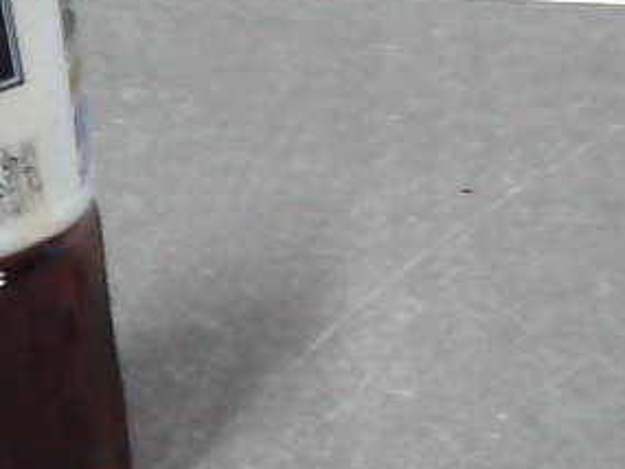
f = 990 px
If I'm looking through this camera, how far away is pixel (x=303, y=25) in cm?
around 62.3 cm

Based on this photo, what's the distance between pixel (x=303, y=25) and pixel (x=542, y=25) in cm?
around 15.5 cm

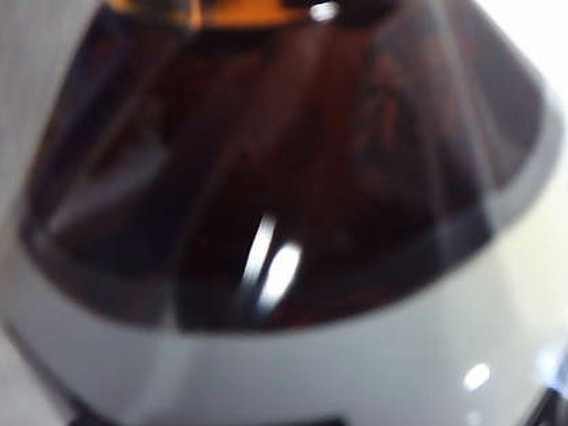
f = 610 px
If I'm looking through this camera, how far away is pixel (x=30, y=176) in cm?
around 27.5 cm

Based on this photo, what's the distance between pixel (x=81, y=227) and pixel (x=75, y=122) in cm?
around 4.7 cm

